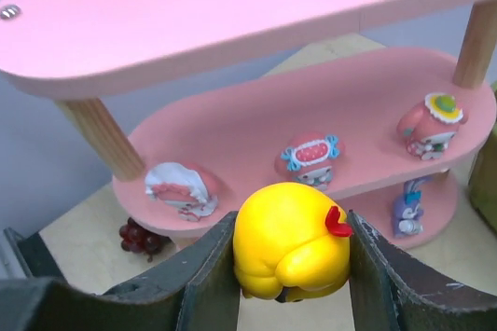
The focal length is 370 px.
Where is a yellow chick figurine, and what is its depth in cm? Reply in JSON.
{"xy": [290, 242], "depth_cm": 9.6}
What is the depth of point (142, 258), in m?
0.522
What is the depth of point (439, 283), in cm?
7.6
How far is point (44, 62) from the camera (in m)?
0.196
